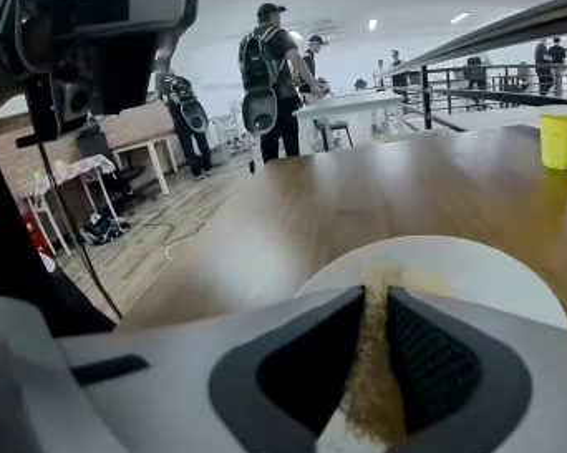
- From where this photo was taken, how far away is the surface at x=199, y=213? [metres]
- Approximately 2.403 metres
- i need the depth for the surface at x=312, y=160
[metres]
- Approximately 0.482 metres
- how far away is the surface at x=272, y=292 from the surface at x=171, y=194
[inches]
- Approximately 128.7 inches
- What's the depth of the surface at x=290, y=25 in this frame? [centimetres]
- Approximately 353.2 centimetres
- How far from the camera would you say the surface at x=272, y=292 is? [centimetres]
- Approximately 19.0 centimetres
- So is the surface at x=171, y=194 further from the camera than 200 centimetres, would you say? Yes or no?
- Yes
